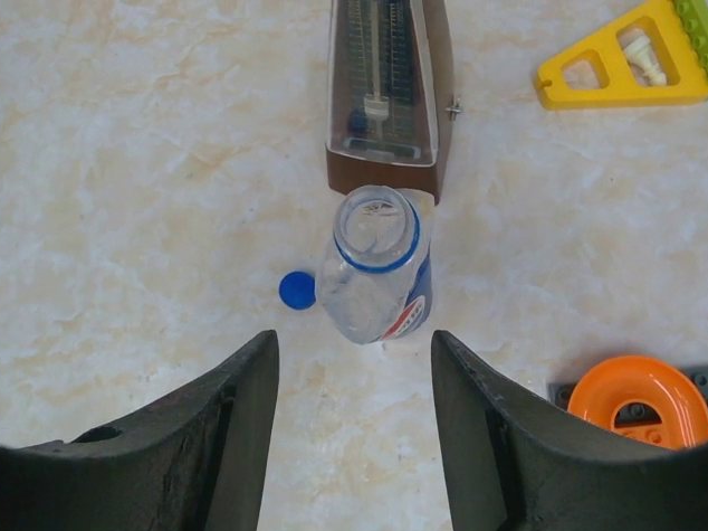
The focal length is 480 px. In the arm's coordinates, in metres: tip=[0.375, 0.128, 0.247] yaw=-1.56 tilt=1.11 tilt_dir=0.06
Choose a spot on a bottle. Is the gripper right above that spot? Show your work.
Bottle: pixel (372, 280)
Where the gripper would land: (386, 368)
Offset right in the image ≈ 0.002 m
Offset up in the image ≈ 0.027 m
Image right, in the arm's axes = (cos(yaw), sin(yaw)) = (cos(-1.56), sin(-1.56)) = (0.011, -1.000)
Image up, in the arm's axes = (-sin(yaw), cos(yaw)) = (1.000, 0.011)
Move = offset right · image right + offset up · image up = 0.002 · (0.011, -1.000) + 0.027 · (1.000, 0.011) = (0.027, -0.002) m
Target = tip + move = (0.375, 0.128) + (0.027, -0.002) = (0.402, 0.126) m
Distance to move = √(0.027² + (-0.002)²) = 0.027 m
Lined up (within 0.02 m)? 0.027 ≥ 0.02, so no
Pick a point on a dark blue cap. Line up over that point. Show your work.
Dark blue cap: pixel (296, 287)
Where the gripper would land: (386, 368)
Offset right in the image ≈ -0.070 m
Offset up in the image ≈ 0.062 m
Image right, in the arm's axes = (cos(yaw), sin(yaw)) = (cos(-1.56), sin(-1.56)) = (0.011, -1.000)
Image up, in the arm's axes = (-sin(yaw), cos(yaw)) = (1.000, 0.011)
Move = offset right · image right + offset up · image up = -0.070 · (0.011, -1.000) + 0.062 · (1.000, 0.011) = (0.061, 0.071) m
Target = tip + move = (0.375, 0.128) + (0.061, 0.071) = (0.436, 0.199) m
Distance to move = √(0.061² + 0.071²) = 0.094 m
Lined up before moving (within 0.02 m)? 0.094 ≥ 0.02, so no
